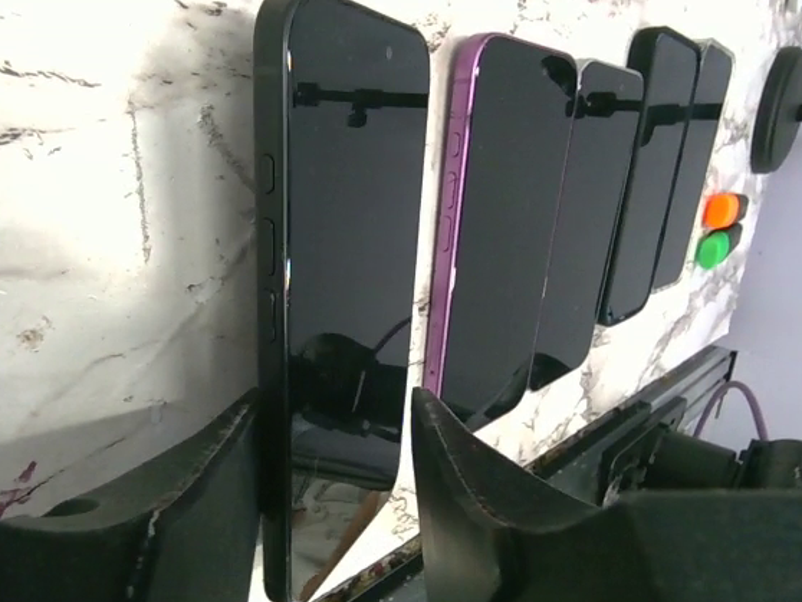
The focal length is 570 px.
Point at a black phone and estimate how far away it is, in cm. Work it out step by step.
Location: (598, 160)
Opposite edges: (564, 374), (614, 66)
Size in pixels = sqrt((614 - 564)^2 + (374 - 66)^2) = 312 px
Actual size ≈ 14.4 cm
Depth = focal length * actual size / size in pixels = 570 * 14.4 / 312 = 26.3 cm
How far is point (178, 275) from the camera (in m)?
0.125
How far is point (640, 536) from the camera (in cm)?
3.4
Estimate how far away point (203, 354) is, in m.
0.135
